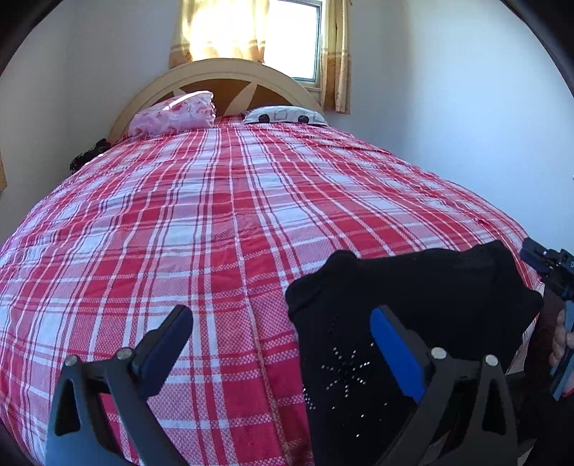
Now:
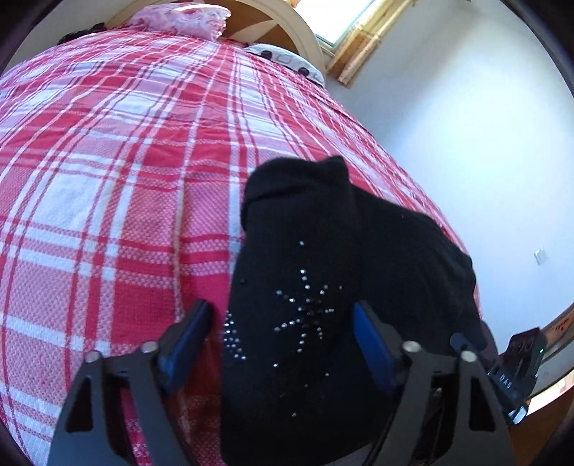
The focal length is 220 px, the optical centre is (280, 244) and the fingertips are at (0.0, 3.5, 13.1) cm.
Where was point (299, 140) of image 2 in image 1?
[324, 216]
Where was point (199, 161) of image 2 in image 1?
[253, 278]
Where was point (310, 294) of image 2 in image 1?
[344, 360]
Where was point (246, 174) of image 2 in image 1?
[291, 275]
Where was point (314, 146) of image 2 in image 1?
[338, 215]
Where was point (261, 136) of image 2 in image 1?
[293, 229]
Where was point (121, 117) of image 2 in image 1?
[175, 252]
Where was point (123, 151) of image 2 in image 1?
[193, 286]
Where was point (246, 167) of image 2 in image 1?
[290, 269]
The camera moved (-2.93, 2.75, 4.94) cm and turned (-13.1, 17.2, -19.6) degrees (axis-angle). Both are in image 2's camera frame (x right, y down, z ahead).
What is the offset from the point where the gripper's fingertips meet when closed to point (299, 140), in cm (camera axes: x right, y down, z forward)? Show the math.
In image 1: (324, 216)
Lens distortion: too large to triangulate
Estimated depth ≈ 24.9 cm
Right of the camera ≈ 2.3 cm
Down from the camera ≈ -12.9 cm
Offset = (right, down, depth) - fingertips = (2.3, -12.9, 24.9) - (0.0, 3.5, 13.1) = (2.3, -16.4, 11.8) cm
Between the fingers? no
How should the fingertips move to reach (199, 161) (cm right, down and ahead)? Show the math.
In image 1: (253, 278)
Lens distortion: too large to triangulate
Estimated depth ≈ 15.4 cm
Right of the camera ≈ -6.3 cm
Down from the camera ≈ -6.5 cm
Offset = (right, down, depth) - fingertips = (-6.3, -6.5, 15.4) - (0.0, 3.5, 13.1) = (-6.3, -10.0, 2.3) cm
Between the fingers? no
